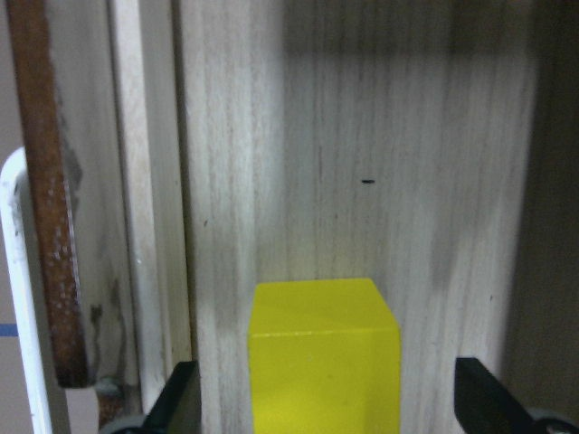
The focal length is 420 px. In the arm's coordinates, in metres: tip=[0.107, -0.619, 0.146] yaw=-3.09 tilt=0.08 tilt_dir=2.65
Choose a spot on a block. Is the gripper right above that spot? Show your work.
Block: at (325, 357)
Going straight down, the gripper lands at: (324, 368)
Offset right in the image ≈ -0.002 m
Offset up in the image ≈ 0.017 m
Image right, in the arm's axes = (cos(yaw), sin(yaw)) = (cos(-3.09), sin(-3.09)) = (-0.999, -0.052)
Image up, in the arm's axes = (-sin(yaw), cos(yaw)) = (0.052, -0.999)
Move = offset right × image right + offset up × image up = -0.002 × (-0.999, -0.052) + 0.017 × (0.052, -0.999) = (0.003, -0.017) m
Goal = tip + move = (0.107, -0.619) + (0.003, -0.017) = (0.110, -0.636) m
Distance to move = √(0.003² + (-0.017)²) = 0.017 m
Lined up (within 0.02 m)? 0.017 < 0.02, so yes
